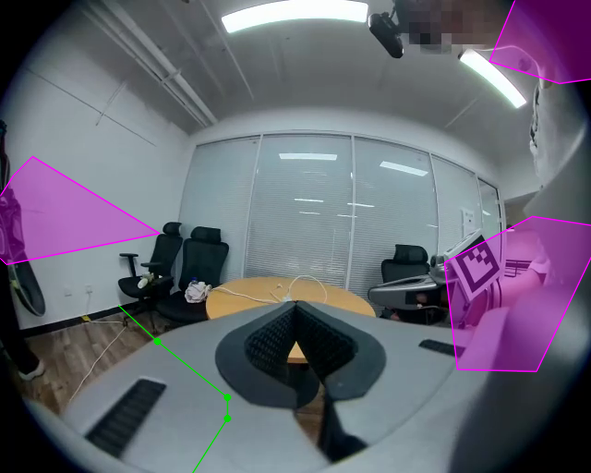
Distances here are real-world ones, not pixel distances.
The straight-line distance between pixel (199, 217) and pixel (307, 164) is 1.44 meters.
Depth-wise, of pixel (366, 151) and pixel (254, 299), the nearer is pixel (254, 299).
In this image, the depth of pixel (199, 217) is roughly 1.52 meters.
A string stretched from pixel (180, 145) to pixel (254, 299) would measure 2.37 meters.
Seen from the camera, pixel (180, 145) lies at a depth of 1.52 meters.
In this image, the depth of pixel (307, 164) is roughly 1.39 meters.
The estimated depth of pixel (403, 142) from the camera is 1.25 meters.
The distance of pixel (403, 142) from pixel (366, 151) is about 0.55 meters.
